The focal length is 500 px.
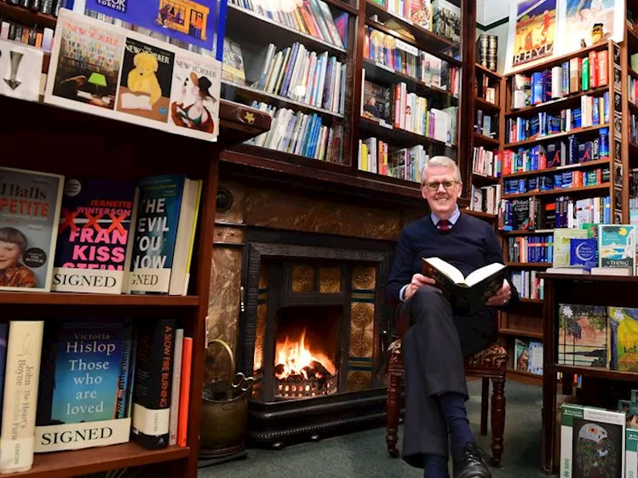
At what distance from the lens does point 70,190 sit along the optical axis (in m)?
1.11

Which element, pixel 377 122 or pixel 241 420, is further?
pixel 377 122

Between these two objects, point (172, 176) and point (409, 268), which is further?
point (409, 268)

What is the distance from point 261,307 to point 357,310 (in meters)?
0.53

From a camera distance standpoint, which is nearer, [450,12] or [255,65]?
[255,65]

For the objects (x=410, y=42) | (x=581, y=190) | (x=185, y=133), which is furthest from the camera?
(x=581, y=190)

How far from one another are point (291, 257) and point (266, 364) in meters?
0.50

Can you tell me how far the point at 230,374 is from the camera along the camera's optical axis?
2107mm

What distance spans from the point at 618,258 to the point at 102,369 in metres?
1.73

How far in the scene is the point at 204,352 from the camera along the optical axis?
1.07 metres

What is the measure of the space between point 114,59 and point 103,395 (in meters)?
0.66

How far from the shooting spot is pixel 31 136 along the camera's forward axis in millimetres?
1131

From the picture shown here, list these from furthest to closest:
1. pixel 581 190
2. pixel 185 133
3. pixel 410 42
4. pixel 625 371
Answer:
pixel 581 190, pixel 410 42, pixel 625 371, pixel 185 133

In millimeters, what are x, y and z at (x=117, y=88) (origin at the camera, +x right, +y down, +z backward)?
(-354, -271, -943)

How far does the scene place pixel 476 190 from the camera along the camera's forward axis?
431 centimetres

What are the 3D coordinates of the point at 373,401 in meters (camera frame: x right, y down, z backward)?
(0.28, 0.80, -2.45)

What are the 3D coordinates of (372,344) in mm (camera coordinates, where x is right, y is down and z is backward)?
(290, 554, -2583)

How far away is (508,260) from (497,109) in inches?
54.7

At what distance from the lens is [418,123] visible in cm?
298

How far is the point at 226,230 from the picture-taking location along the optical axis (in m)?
2.18

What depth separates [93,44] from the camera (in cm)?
93

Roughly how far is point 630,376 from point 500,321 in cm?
257

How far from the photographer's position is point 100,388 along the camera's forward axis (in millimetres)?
1083
